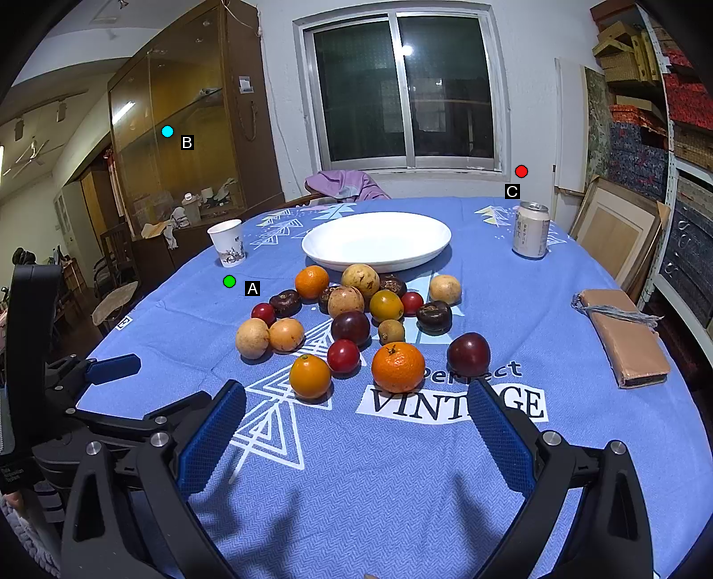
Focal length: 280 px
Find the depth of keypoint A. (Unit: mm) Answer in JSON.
{"answer_mm": 457}

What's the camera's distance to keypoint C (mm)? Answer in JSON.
{"answer_mm": 1229}

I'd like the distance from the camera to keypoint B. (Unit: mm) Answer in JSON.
{"answer_mm": 1106}

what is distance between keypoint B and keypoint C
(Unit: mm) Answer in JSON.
{"answer_mm": 2099}

